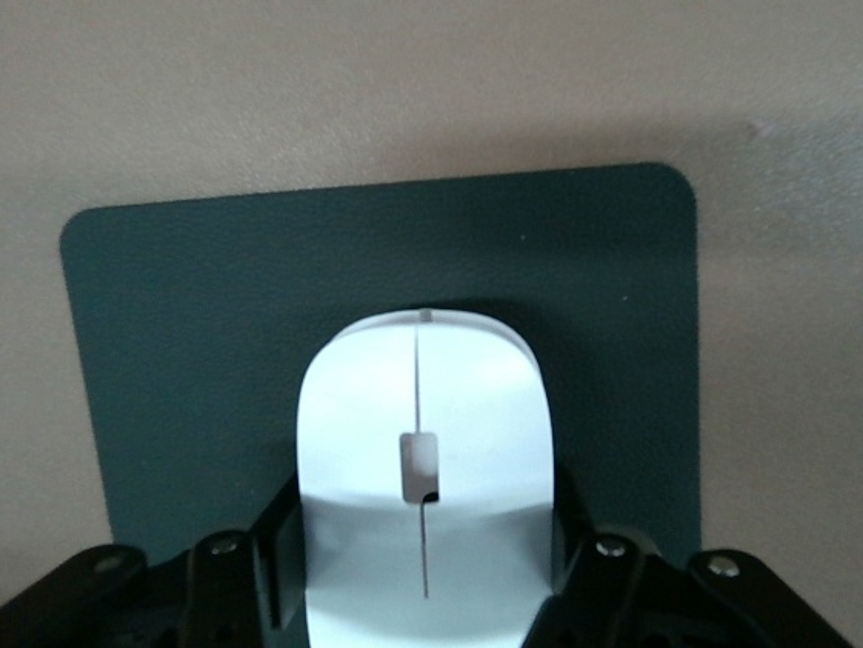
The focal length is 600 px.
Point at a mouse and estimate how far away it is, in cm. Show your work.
Pixel: (423, 444)
Edge pixels: (299, 477), (553, 477)
Size in pixels = 553 - 299 = 254 px
Actual size ≈ 5.5 cm
Depth = focal length · actual size / size in pixels = 600 · 5.5 / 254 = 13.0 cm
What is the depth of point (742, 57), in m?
0.140
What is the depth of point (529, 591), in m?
0.130
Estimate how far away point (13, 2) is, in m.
0.146
